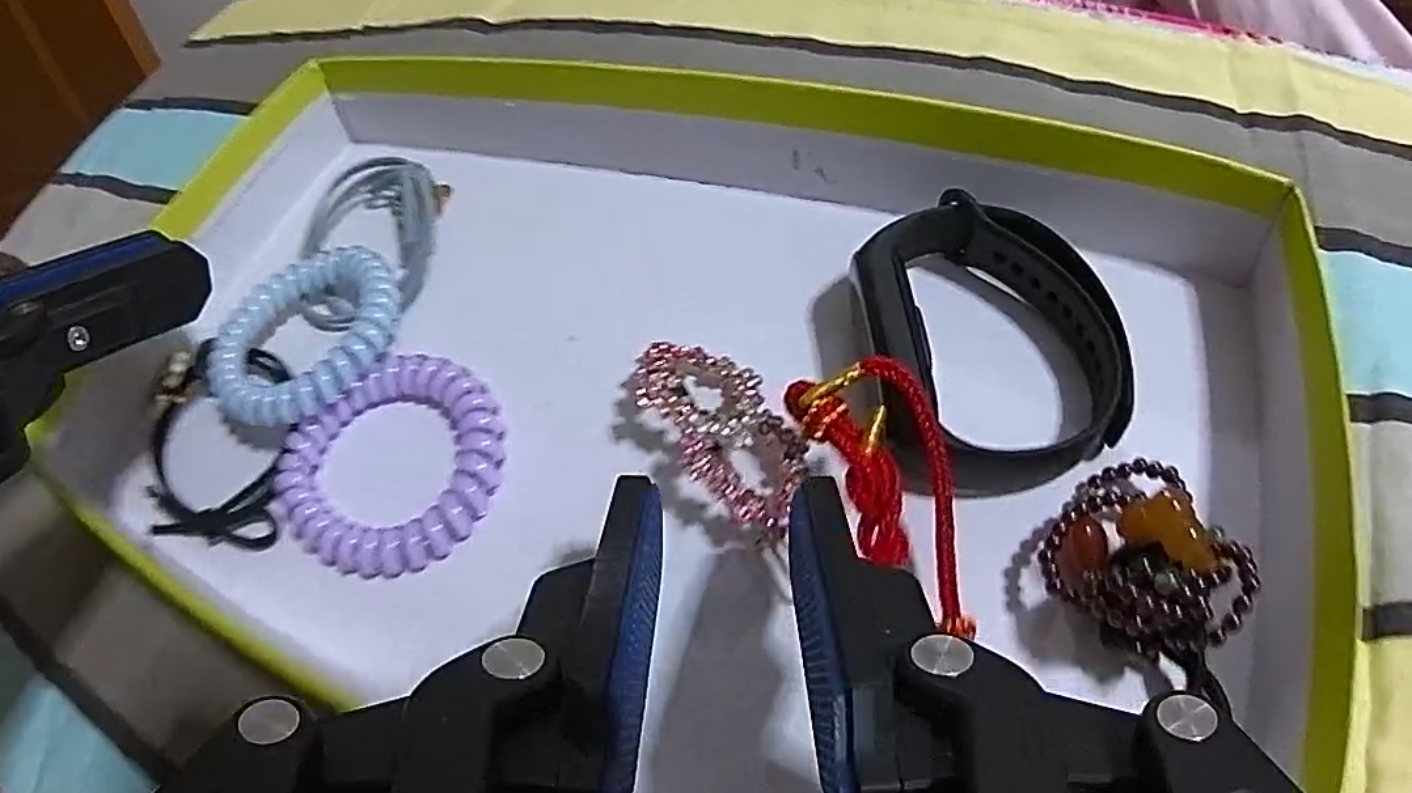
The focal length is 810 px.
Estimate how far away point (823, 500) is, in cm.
11.1
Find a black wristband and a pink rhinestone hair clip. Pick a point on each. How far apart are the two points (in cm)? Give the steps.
Black wristband: pixel (1019, 253), depth ≈ 16.5 cm
Pink rhinestone hair clip: pixel (669, 376), depth ≈ 17.0 cm
Difference across the image ≈ 7.9 cm
Depth difference = 17.0 − 16.5 = 0.5 cm
Total distance = √(difference across the image² + depth difference²) = √(7.9² + 0.5²) = 7.9 cm
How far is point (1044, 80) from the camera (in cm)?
22.6
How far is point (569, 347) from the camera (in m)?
0.18
